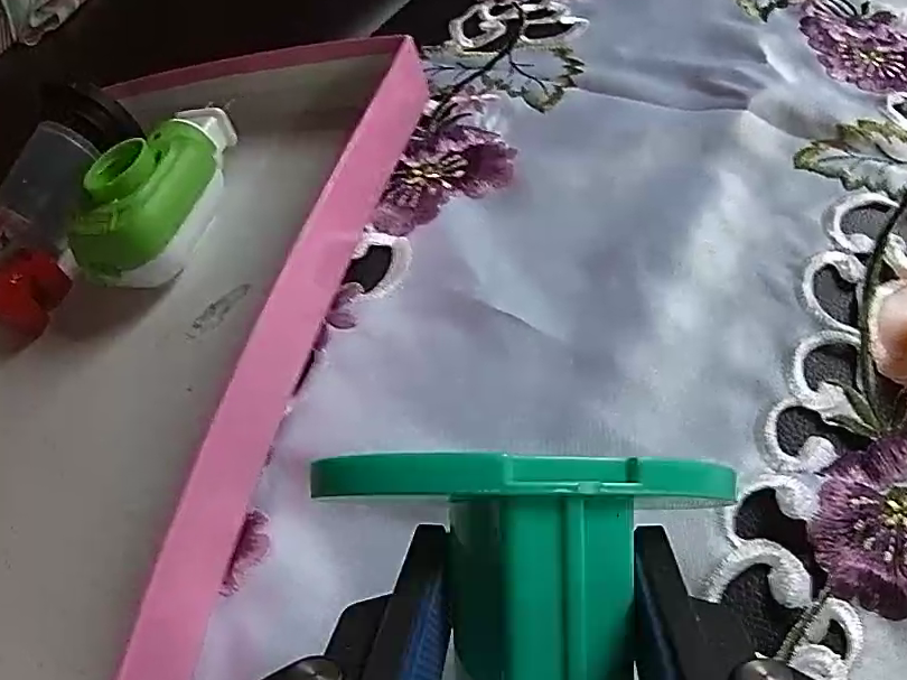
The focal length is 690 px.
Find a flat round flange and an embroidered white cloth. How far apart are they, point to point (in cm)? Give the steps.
Flat round flange: pixel (525, 478), depth ≈ 9.8 cm
Embroidered white cloth: pixel (666, 206), depth ≈ 21.8 cm
Offset in the image plane ≈ 8.0 cm
Depth offset = 21.8 − 9.8 = 12.0 cm
Straight-line distance = √(offset in the image plane² + depth offset²) = √(8.0² + 12.0²) = 14.4 cm
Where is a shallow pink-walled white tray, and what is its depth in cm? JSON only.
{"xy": [319, 273], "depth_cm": 19.2}
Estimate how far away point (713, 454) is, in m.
0.171
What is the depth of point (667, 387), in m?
0.182
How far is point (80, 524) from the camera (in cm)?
17.3
